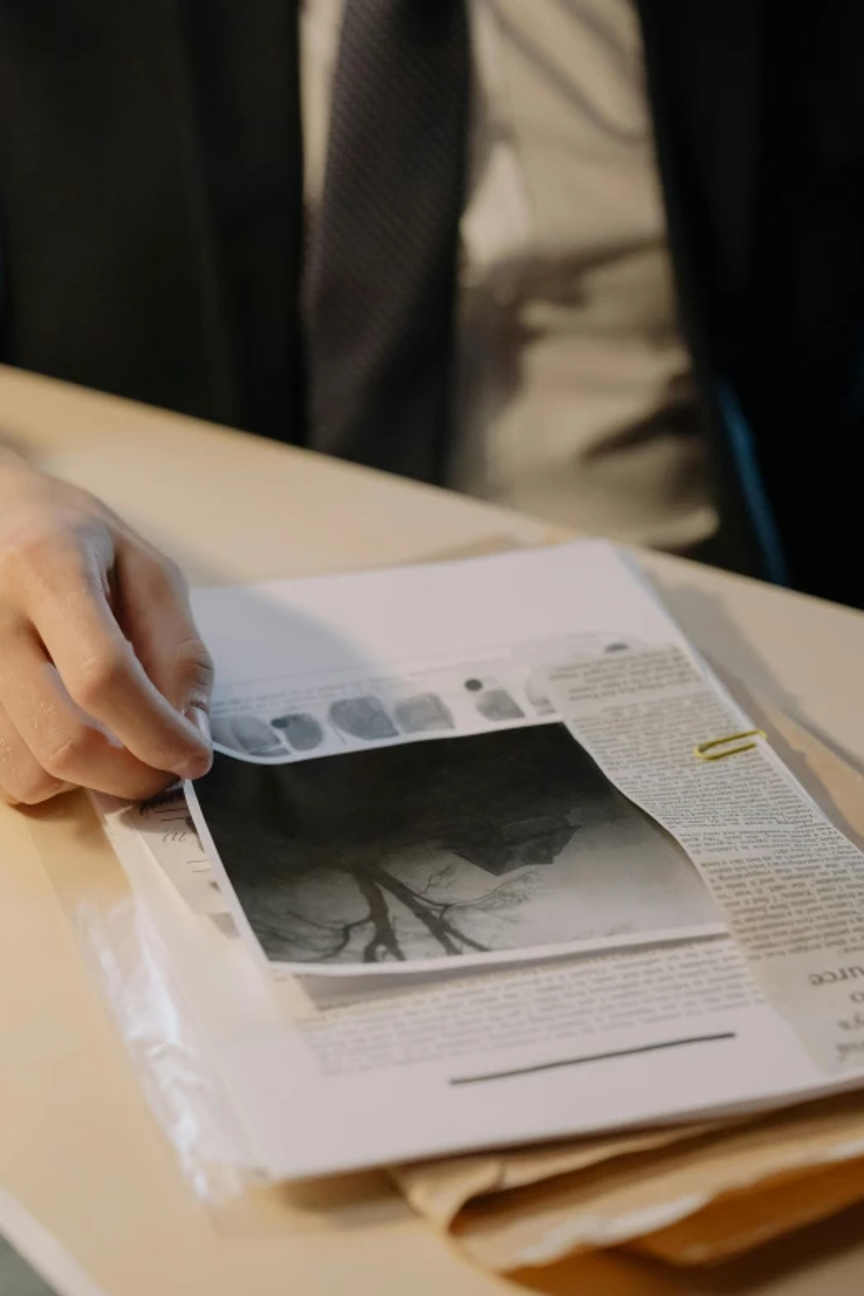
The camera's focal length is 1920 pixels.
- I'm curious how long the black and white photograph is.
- roughly 145 mm
